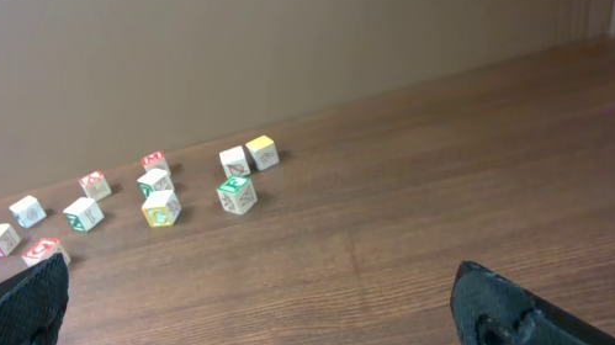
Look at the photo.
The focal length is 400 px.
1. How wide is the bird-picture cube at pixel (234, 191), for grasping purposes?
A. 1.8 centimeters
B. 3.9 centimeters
B
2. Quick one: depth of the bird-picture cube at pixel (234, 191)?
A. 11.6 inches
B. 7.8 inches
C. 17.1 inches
C
